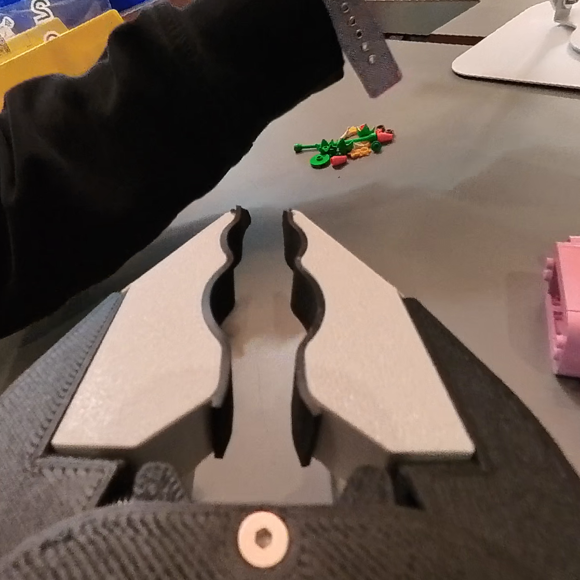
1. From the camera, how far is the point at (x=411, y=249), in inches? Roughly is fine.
9 in
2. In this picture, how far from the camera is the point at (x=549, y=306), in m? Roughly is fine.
0.19 m
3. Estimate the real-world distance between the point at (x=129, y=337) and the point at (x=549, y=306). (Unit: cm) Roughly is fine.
18 cm
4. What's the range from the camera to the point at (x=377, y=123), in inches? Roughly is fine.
14 in
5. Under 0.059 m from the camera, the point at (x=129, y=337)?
No
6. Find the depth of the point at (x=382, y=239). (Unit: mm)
252 mm
